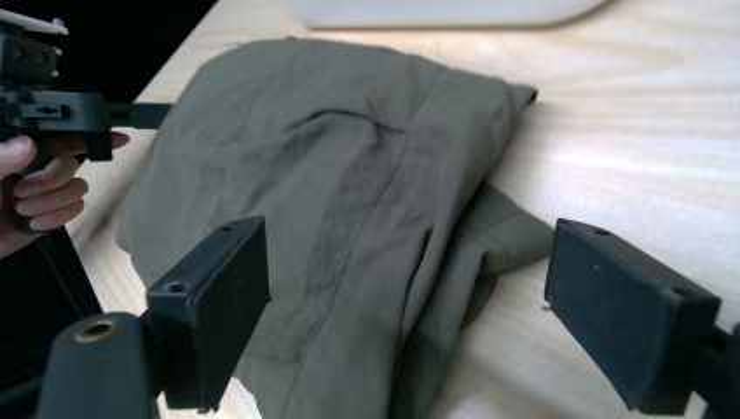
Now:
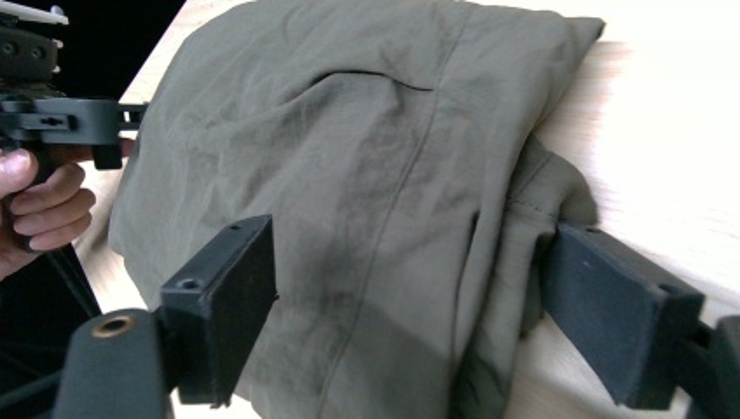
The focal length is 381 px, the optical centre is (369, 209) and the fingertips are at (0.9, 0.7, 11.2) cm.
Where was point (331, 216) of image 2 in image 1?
[318, 225]
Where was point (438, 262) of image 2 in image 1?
[396, 264]
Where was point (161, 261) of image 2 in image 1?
[167, 257]
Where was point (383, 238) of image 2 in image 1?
[356, 244]
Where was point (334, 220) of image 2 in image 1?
[319, 228]
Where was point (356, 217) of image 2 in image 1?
[337, 226]
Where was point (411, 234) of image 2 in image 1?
[378, 242]
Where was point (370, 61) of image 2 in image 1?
[358, 105]
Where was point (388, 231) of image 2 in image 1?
[361, 239]
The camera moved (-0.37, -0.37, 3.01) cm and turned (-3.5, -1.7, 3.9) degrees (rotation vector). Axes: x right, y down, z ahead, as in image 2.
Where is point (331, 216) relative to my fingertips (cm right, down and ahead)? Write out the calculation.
In image 1: (318, 225)
Lens distortion: small
With the camera's turn undone = (318, 225) rotated by (3.5, 1.7, -3.9) degrees = (330, 205)
Parallax in y = 205 − 216 = -11 px
Pixels from centre = 205 − 209 = -4 px
Depth = (focal length × move down − pixels from centre × move ahead) / parallax = (381 × (-0.37) − (-4) × 3.01) / (-11) = (-140.97 − (-12.04)) / (-11) = -128.93 / (-11) = 11.7 cm
Right of the camera = (x − centre x) × depth / focal length = (331 − 369) × 11.7 / 381 = -1.2 cm
Down from the camera = (y − centre y) × depth / focal length = (216 − 209) × 11.7 / 381 = 0.2 cm
Offset = (right, down, depth) − fingertips = (-1.2, 0.2, 11.7) − (0.9, 0.7, 11.2) = (-2.1, -0.5, 0.5) cm
Between the fingers? maybe
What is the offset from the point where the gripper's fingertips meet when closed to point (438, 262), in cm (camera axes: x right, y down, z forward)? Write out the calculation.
In image 1: (396, 264)
Lens distortion: small
With the camera's turn undone = (396, 264) rotated by (3.5, 1.7, -3.9) degrees = (410, 238)
Parallax in x = 410 − 438 = -28 px
Pixels from centre = 410 − 369 = 41 px
Depth = (focal length × move right − pixels from centre × move ahead) / parallax = (381 × (-0.37) − 41 × 3.01) / (-28) = (-140.97 − 123.41) / (-28) = -264.38 / (-28) = 9.4 cm
Right of the camera = (x − centre x) × depth / focal length = (438 − 369) × 9.4 / 381 = 1.7 cm
Down from the camera = (y − centre y) × depth / focal length = (262 − 209) × 9.4 / 381 = 1.3 cm
Offset = (right, down, depth) − fingertips = (1.7, 1.3, 9.4) − (0.9, 0.7, 11.2) = (0.8, 0.6, -1.8) cm
Between the fingers? yes
